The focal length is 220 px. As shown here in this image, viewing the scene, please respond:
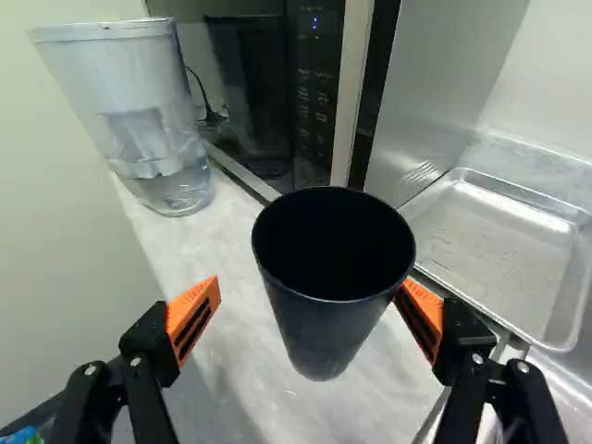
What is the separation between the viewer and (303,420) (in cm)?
19.2

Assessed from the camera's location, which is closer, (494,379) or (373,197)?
(494,379)

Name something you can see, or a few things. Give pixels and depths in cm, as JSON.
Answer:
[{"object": "tabletop", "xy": [388, 392], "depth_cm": 20.4}, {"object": "upright black cup", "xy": [323, 328], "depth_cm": 11.4}]

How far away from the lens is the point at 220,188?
1.495 ft

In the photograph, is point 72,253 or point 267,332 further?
point 72,253

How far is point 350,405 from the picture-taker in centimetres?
19.8

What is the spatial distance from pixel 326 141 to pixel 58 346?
3.600ft

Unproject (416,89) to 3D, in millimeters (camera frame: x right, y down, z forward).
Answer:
(107, -137, 206)

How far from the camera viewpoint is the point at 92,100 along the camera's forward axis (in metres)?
0.252

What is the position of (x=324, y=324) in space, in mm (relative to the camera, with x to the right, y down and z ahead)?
(10, 46, 110)

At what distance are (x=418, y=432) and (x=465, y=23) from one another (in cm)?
37.8

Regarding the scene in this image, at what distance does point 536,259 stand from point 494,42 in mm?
301

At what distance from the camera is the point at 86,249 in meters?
0.694

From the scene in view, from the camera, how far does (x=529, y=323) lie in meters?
0.239

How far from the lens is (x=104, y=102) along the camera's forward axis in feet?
0.832

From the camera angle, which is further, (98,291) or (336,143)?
(98,291)

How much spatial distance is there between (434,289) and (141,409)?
0.986ft

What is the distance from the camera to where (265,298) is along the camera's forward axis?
27.8cm
